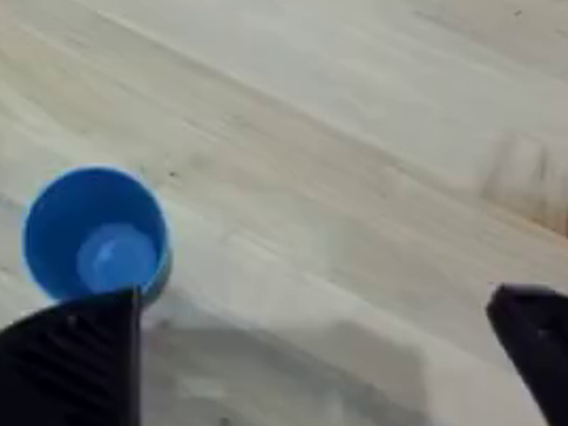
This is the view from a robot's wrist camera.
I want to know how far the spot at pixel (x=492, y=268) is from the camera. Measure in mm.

511 millimeters

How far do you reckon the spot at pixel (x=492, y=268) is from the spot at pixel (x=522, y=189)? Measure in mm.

54 millimeters

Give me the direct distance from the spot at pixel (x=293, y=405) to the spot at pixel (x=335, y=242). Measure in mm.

106 millimeters

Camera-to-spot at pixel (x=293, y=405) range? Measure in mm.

482 millimeters

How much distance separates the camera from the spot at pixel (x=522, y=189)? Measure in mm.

523 millimeters

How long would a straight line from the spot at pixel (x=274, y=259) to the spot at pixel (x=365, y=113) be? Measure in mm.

113 millimeters

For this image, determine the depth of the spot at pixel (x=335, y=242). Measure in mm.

504 millimeters

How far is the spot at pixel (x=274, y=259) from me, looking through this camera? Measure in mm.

499 millimeters

